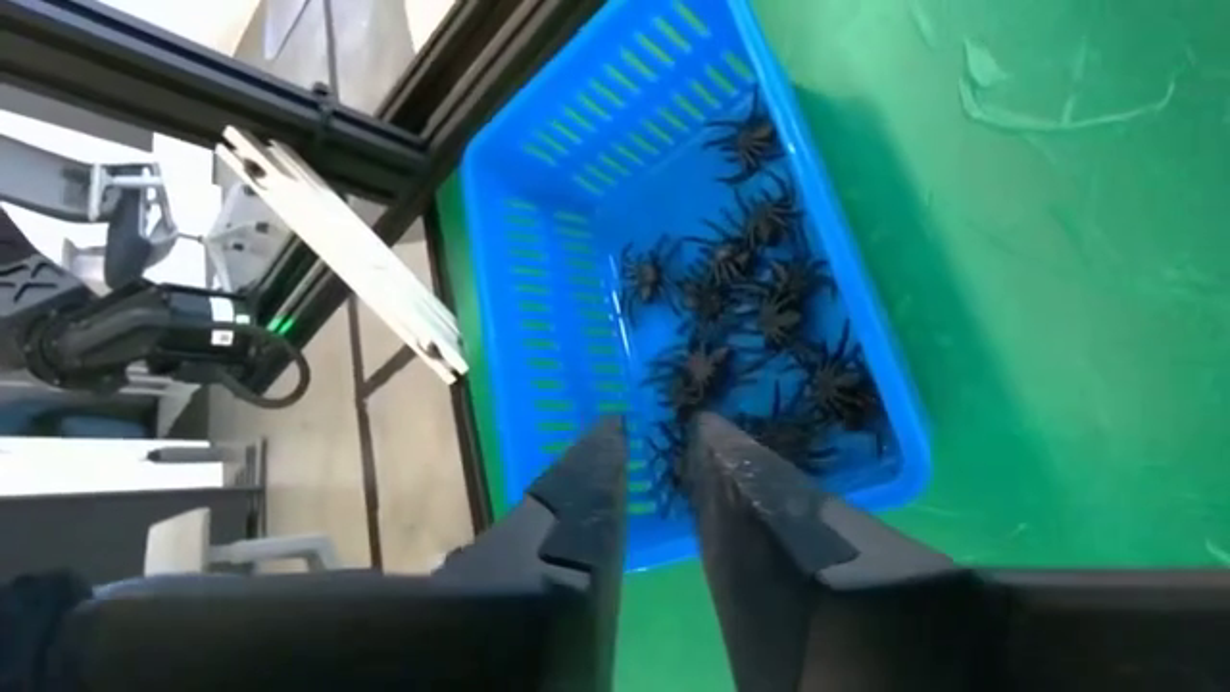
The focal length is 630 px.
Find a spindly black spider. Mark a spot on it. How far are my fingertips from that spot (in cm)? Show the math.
Where the fingertips would meet: at (674, 452), depth ~ 10.9 cm
Spindly black spider: at (642, 266), depth ~ 22.8 cm
Ahead = object depth - fingertip depth = 22.8 - 10.9 = 11.9 cm
Right of the fingertips ~ 0.0 cm
Down from the fingertips ~ -4.8 cm
Total distance = sqrt(ahead**2 + right**2 + down**2) = sqrt(11.9**2 + 0.0**2 + (-4.8)**2) = 12.8 cm
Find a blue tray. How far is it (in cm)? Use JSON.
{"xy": [590, 173], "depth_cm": 23.5}
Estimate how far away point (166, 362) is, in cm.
44.4
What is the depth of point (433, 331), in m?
0.313
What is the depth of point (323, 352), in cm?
252.7
